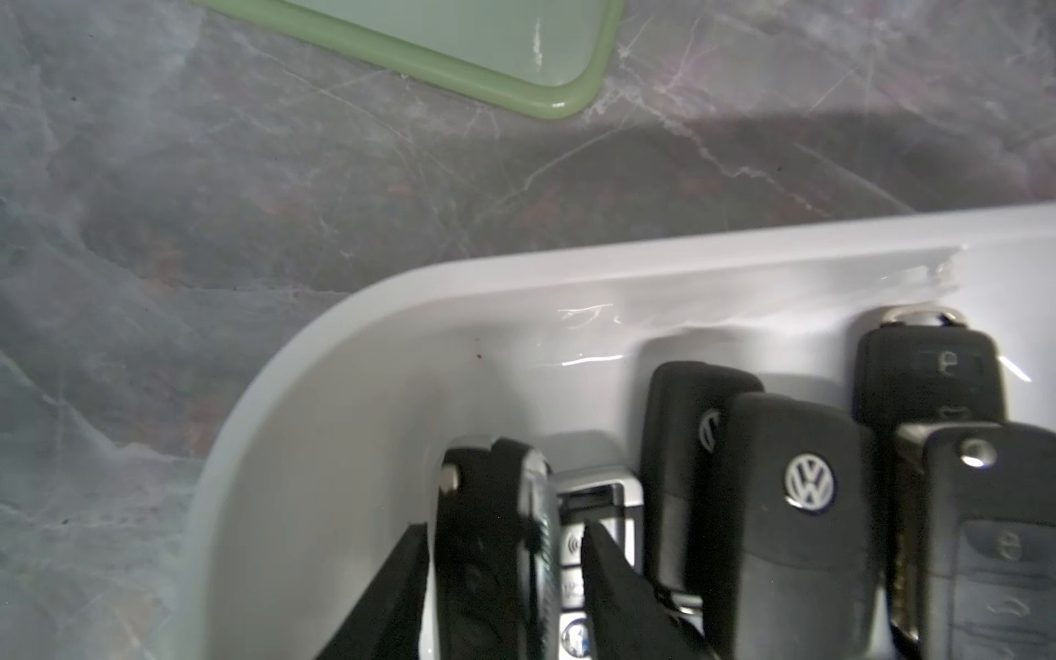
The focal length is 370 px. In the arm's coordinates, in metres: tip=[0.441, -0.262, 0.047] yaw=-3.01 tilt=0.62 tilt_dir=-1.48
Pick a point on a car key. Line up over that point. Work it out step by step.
Car key: at (485, 515)
Going straight down, the gripper lands at: (511, 540)
Gap right in the picture ≈ -0.007 m
Gap up in the picture ≈ 0.008 m
Picture right, in the arm's axes = (cos(yaw), sin(yaw)) = (cos(-3.01), sin(-3.01)) = (-0.991, -0.131)
Picture up, in the arm's axes = (-sin(yaw), cos(yaw)) = (0.131, -0.991)
Move = gap right · picture right + gap up · picture up = -0.007 · (-0.991, -0.131) + 0.008 · (0.131, -0.991) = (0.008, -0.007) m
New position = tip + move = (0.441, -0.262) + (0.008, -0.007) = (0.449, -0.269) m
Length of the move = √(0.008² + (-0.007)²) = 0.011 m
Already lined up (within 0.02 m)? 0.011 < 0.02, so yes
